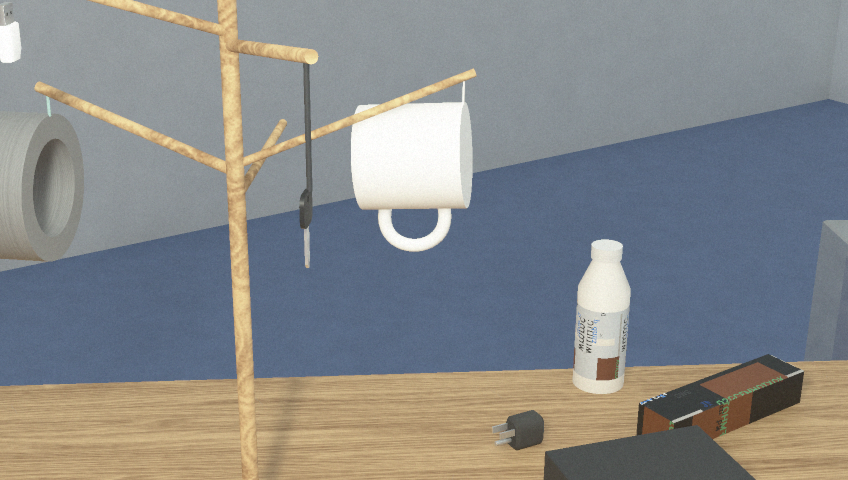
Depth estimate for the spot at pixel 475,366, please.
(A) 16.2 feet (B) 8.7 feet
(B)
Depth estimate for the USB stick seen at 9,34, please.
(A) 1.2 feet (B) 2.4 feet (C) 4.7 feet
(B)
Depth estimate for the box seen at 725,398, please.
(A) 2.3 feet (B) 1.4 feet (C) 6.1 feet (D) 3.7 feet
(D)
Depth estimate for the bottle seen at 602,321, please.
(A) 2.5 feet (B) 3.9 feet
(B)
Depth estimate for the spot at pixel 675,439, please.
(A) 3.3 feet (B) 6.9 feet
(A)
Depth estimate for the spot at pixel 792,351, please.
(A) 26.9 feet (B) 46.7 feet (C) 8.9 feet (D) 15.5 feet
(C)
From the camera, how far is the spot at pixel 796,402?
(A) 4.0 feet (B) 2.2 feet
(A)
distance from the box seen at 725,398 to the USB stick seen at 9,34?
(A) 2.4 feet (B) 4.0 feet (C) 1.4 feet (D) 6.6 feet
(A)
